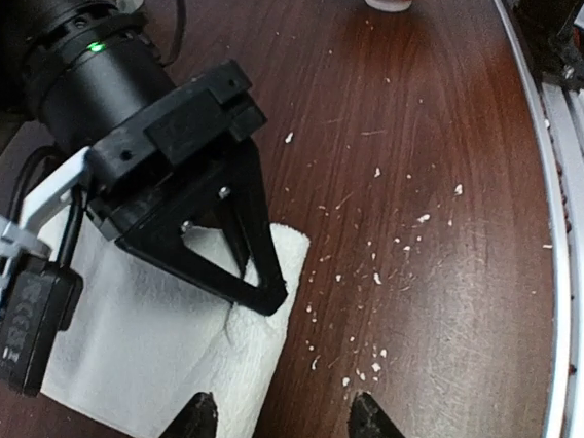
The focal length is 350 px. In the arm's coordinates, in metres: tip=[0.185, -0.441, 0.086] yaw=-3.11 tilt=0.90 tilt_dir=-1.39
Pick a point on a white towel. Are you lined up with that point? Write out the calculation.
White towel: at (150, 341)
Where the gripper would land if lowered vertically: (308, 403)
Error right in the image ~ -0.087 m
Error up in the image ~ 0.031 m
Image right, in the arm's axes = (cos(yaw), sin(yaw)) = (cos(-3.11), sin(-3.11)) = (-1.000, -0.032)
Image up, in the arm's axes = (-sin(yaw), cos(yaw)) = (0.032, -1.000)
Move = error right * image right + error up * image up = -0.087 * (-1.000, -0.032) + 0.031 * (0.032, -1.000) = (0.088, -0.028) m
Goal = tip + move = (0.185, -0.441) + (0.088, -0.028) = (0.273, -0.469) m
Distance to move = sqrt(0.088**2 + (-0.028)**2) = 0.092 m
Lined up (within 0.02 m)? 0.092 >= 0.02, so no
